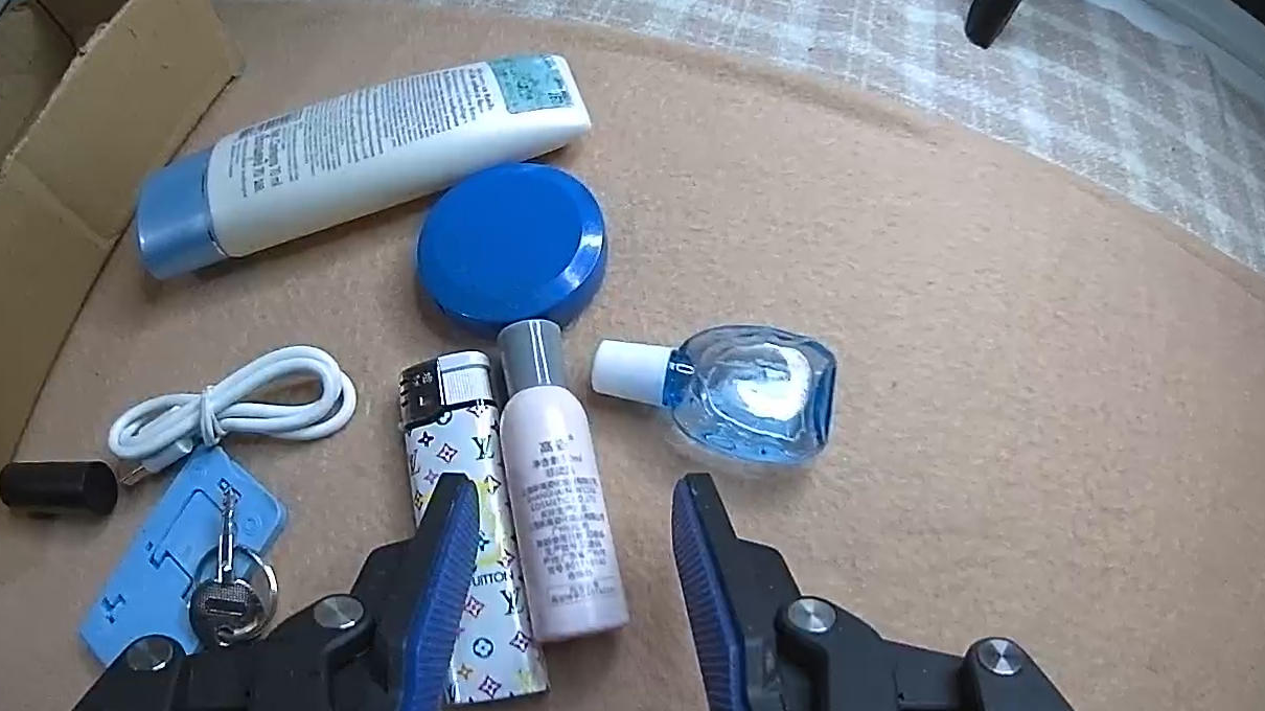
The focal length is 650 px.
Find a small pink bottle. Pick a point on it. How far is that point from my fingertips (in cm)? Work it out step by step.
Where the fingertips would meet: at (577, 500), depth ≈ 12.9 cm
Small pink bottle: at (572, 577), depth ≈ 12.1 cm
Ahead = object depth - fingertip depth = 12.1 - 12.9 = -0.8 cm
Right of the fingertips ≈ -0.1 cm
Down from the fingertips ≈ 1.4 cm
Total distance = √(ahead² + right² + down²) = √((-0.8)² + (-0.1)² + 1.4²) = 1.6 cm
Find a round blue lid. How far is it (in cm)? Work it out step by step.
Location: (514, 243)
Opposite edges: (418, 263), (605, 232)
Apparent span = √((605 - 418)² + (263 - 232)²) = 190 px
Real span ≈ 4.9 cm
Depth = focal length · real span / apparent span = 650 · 4.9 / 190 = 16.8 cm
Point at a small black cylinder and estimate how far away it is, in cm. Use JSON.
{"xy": [44, 487], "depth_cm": 14.7}
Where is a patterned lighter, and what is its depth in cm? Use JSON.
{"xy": [451, 417], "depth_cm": 14.7}
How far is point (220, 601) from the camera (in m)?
0.13
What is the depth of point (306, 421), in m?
0.15
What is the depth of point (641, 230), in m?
0.18
